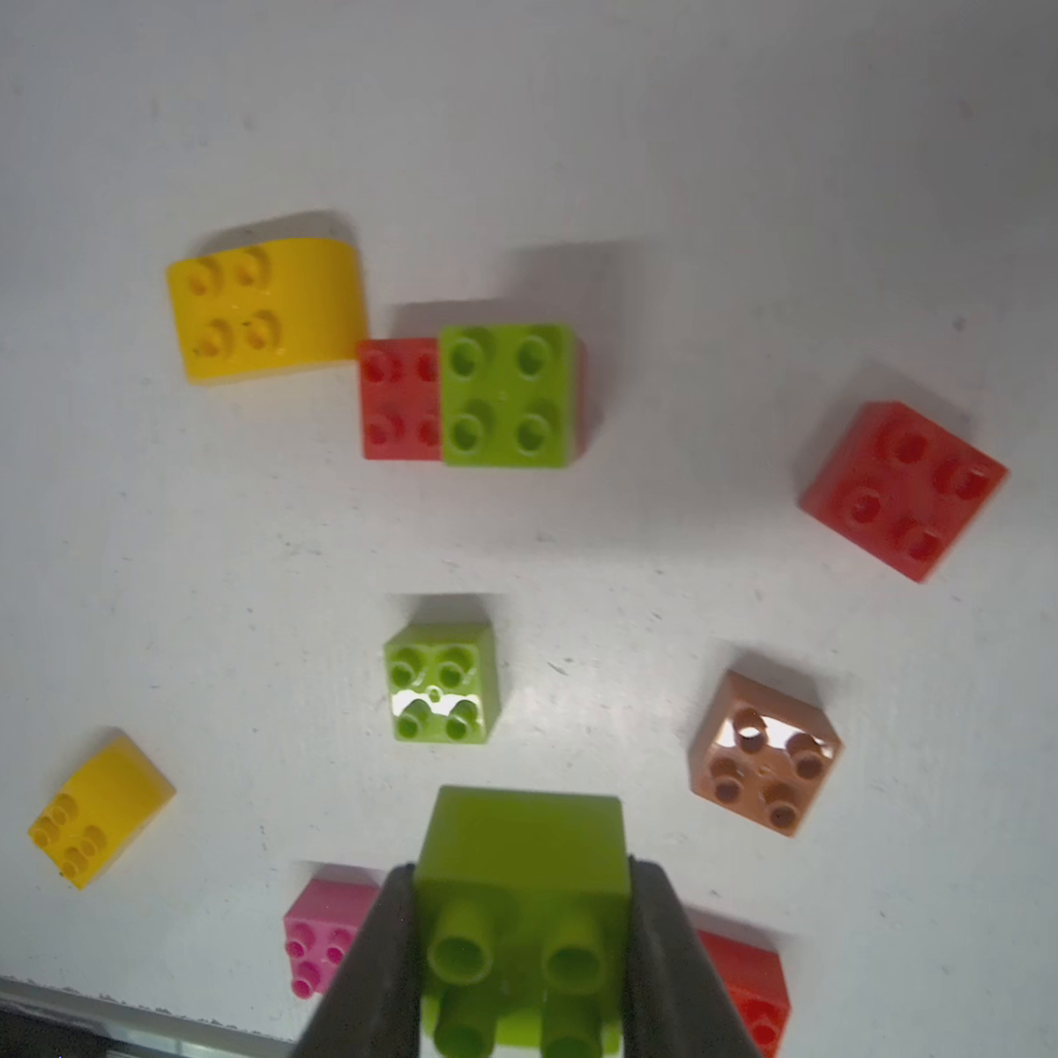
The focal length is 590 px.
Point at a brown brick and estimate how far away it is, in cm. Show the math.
Location: (767, 751)
Edges: (736, 813), (791, 697)
Span in the image = sqrt((791 - 736)**2 + (813 - 697)**2) = 128 px
Physical span ~ 3.5 cm
Distance = focal length * physical span / span in the image = 590 * 3.5 / 128 = 16.1 cm
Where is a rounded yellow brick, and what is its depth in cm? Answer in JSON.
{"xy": [260, 306], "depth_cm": 17.1}
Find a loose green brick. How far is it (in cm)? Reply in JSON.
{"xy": [441, 681], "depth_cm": 17.9}
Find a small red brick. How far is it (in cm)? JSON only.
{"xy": [908, 491], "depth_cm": 14.5}
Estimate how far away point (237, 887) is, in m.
0.244
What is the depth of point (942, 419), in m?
0.155
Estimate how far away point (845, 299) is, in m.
0.154
